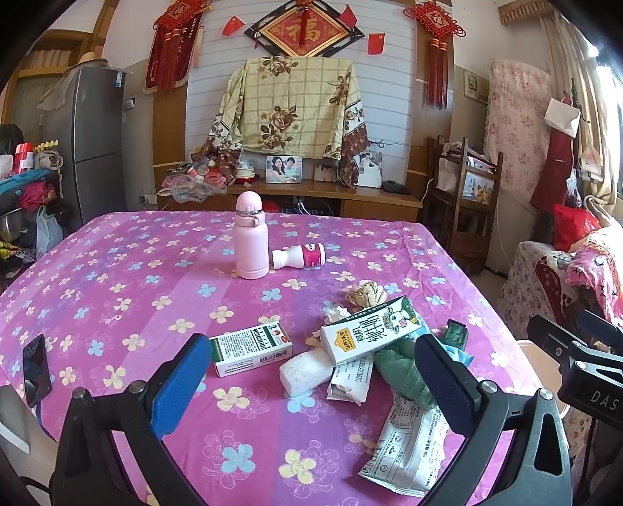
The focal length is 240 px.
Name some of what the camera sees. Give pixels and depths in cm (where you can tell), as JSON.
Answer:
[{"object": "phone", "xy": [36, 370]}, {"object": "small white-and-pink bottle", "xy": [300, 257], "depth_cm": 49.2}, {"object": "pink bottle", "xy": [251, 241], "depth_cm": 42.8}, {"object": "white wrapper", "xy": [409, 448], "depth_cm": 17.3}, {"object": "small green-and-white box", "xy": [251, 348], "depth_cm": 28.2}, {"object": "white milk carton", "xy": [370, 331], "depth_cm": 26.6}]

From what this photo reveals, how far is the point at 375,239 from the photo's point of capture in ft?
2.253

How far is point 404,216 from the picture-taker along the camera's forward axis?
1.503m

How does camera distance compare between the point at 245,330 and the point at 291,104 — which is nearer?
the point at 245,330

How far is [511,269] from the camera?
33.05 inches

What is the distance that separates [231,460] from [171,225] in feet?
2.469

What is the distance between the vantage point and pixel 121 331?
297 millimetres

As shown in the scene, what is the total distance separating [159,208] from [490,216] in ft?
8.577

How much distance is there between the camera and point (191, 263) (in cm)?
50.7

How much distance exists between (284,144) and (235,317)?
1455mm

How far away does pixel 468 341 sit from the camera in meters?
0.332

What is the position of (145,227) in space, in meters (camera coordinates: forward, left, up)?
(0.691, 0.587, 0.141)

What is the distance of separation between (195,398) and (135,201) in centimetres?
224.8

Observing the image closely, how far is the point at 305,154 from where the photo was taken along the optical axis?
1.526 metres

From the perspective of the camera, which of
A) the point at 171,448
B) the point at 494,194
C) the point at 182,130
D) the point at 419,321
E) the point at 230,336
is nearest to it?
the point at 171,448

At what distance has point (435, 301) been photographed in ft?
1.419

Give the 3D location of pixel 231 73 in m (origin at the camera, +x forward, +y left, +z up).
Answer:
(1.239, 0.576, 1.408)

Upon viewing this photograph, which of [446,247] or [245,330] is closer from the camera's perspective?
[245,330]
